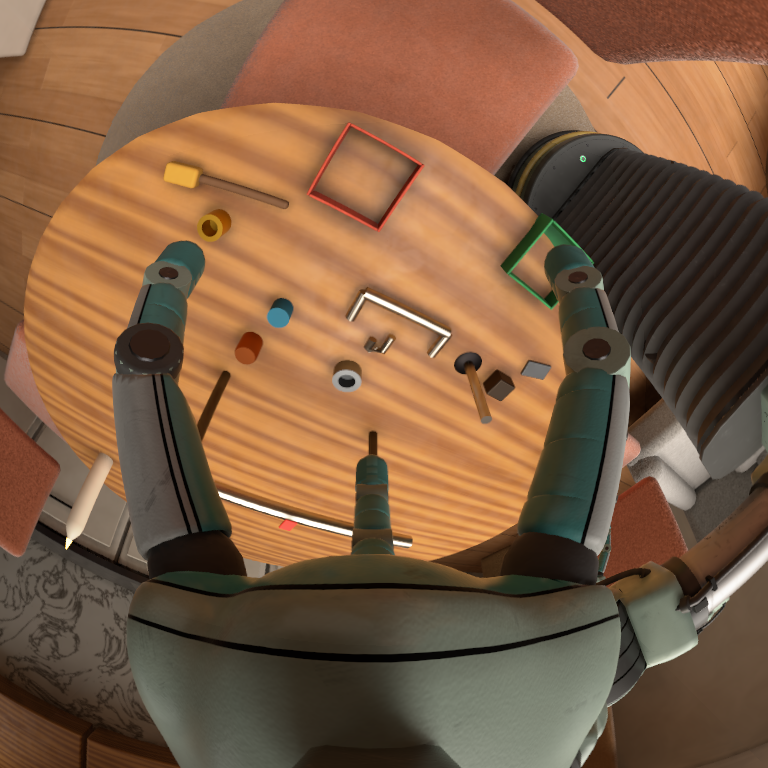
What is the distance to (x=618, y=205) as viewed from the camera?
542 mm

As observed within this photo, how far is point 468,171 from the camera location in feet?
0.966

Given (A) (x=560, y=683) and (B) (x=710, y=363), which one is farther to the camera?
(B) (x=710, y=363)

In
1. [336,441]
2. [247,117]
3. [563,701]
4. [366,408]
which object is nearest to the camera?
[563,701]

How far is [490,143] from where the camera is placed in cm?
43.7

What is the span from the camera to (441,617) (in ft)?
0.079

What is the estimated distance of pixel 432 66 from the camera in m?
0.350

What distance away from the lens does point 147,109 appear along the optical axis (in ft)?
2.072

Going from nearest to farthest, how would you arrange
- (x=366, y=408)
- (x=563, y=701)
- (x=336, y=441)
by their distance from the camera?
(x=563, y=701), (x=366, y=408), (x=336, y=441)

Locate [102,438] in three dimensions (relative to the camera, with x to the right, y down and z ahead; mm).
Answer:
(-669, 129, 585)

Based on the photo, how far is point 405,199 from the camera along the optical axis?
0.315 meters

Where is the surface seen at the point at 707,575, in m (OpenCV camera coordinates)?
(0.235, 0.139, 0.129)

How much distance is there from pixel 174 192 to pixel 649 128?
1.467 m

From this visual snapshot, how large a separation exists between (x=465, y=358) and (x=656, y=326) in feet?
1.106

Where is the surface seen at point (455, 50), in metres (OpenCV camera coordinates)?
(0.113, -0.526, 0.327)

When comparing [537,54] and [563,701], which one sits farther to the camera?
[537,54]

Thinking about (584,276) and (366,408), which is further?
(366,408)

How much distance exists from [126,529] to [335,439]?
166.5cm

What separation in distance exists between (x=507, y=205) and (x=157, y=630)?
0.406m

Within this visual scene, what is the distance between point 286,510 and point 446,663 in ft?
1.293

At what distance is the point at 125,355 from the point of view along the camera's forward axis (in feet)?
0.191

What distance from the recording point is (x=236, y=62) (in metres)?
0.593

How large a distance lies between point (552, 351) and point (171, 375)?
1.609ft
